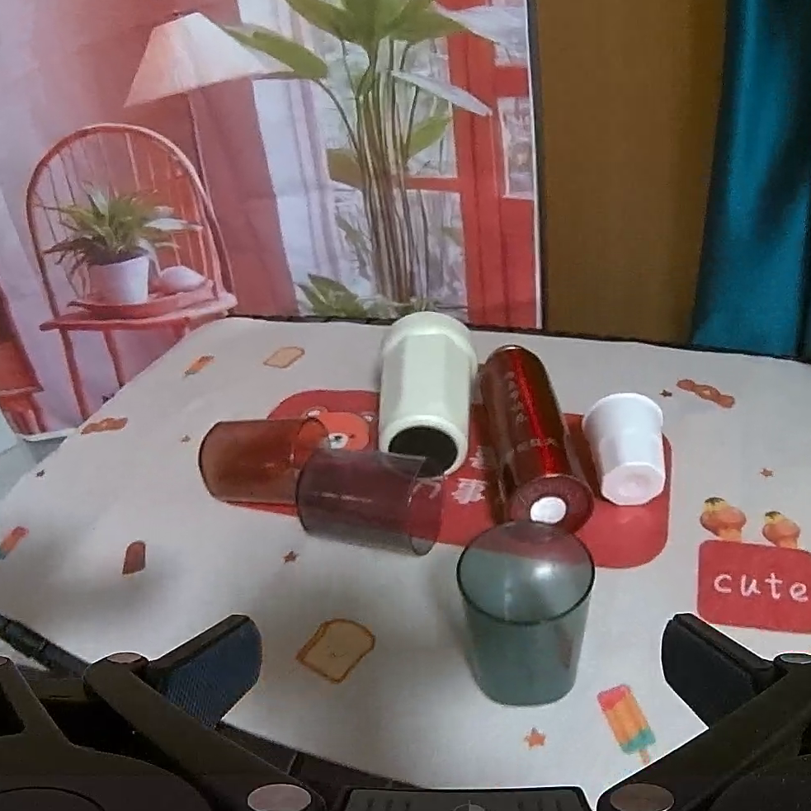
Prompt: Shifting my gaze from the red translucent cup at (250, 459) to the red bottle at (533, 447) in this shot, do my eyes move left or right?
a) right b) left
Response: a

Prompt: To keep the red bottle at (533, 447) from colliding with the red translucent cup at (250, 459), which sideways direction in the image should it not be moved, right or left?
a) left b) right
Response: a

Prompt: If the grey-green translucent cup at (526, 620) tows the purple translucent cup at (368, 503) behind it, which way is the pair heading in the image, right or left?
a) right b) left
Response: a

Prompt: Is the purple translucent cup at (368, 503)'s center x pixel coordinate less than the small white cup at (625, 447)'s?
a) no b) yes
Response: b

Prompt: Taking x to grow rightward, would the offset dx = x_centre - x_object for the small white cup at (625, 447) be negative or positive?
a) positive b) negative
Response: b

